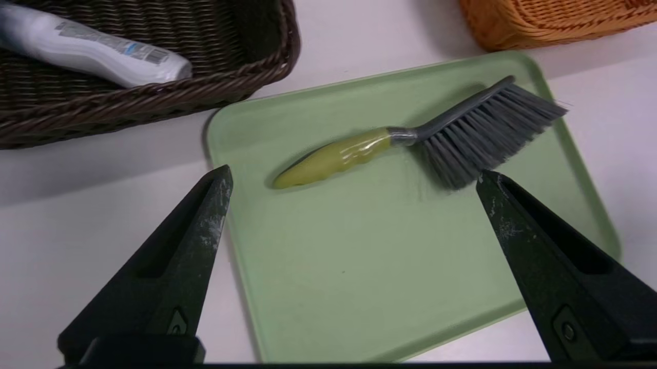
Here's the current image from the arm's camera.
Prompt: If the yellow-green brush handle @ column 352, row 151 and the hand brush @ column 482, row 131 are sorted by x with reverse=False, which ends up last, the yellow-green brush handle @ column 352, row 151 or the hand brush @ column 482, row 131?
Response: The hand brush.

Prompt: If the photo were rotated 90 degrees clockwise, would the barcode @ column 158, row 55 appear below or above the white bottle @ column 39, row 35?
Response: Below.

Prompt: Would it be wrong to deny that the hand brush @ column 482, row 131 is to the right of the white bottle @ column 39, row 35, from the camera's perspective?
Response: Yes.

Prompt: If the camera rolled a full turn around its lens axis, which side of the image would the barcode @ column 158, row 55 be on, left or right?
Response: Left.

